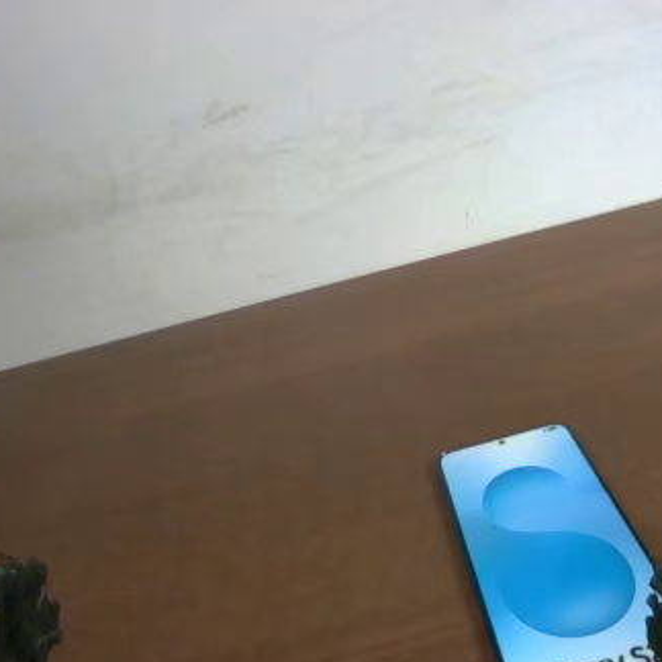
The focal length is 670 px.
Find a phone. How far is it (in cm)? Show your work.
Pixel: (558, 558)
Edge pixels: (480, 597), (643, 549)
Apparent size = sqrt((643 - 480)^2 + (597 - 549)^2) = 170 px
Physical size ≈ 7.5 cm
Depth = focal length * physical size / apparent size = 670 * 7.5 / 170 = 29.6 cm
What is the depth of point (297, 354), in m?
0.53
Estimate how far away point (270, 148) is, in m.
0.57
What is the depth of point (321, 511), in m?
0.37
